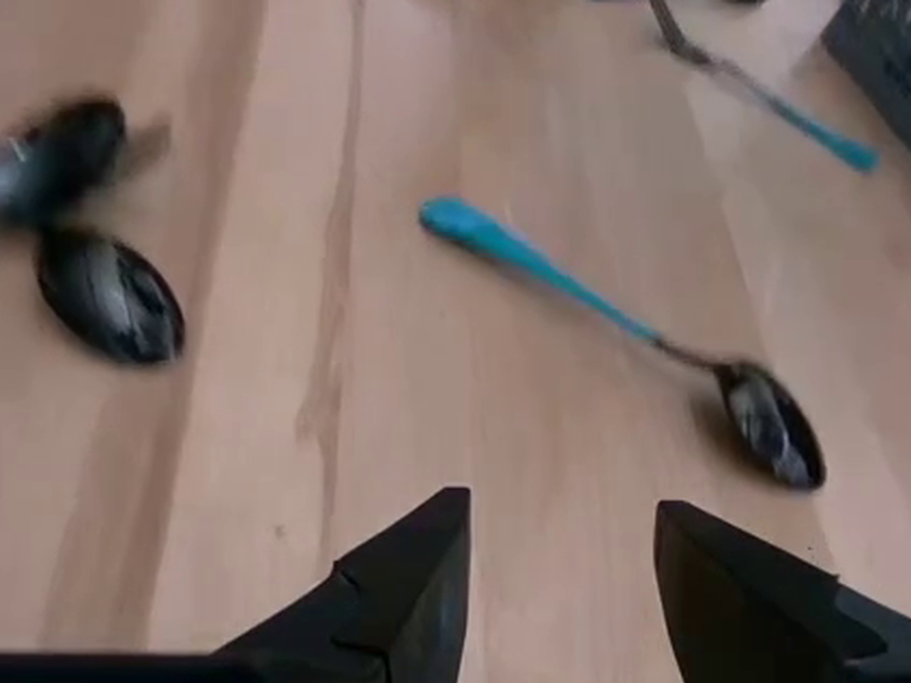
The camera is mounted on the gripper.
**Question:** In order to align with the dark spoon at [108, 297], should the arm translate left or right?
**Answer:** Left

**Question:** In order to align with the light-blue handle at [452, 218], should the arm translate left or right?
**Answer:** Left

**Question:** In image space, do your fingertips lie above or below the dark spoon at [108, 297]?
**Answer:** Below

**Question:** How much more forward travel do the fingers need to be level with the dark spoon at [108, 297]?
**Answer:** 11.9 cm

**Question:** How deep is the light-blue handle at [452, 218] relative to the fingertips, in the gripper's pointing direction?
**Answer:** 19.7 cm

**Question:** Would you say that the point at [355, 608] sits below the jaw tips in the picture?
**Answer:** Yes

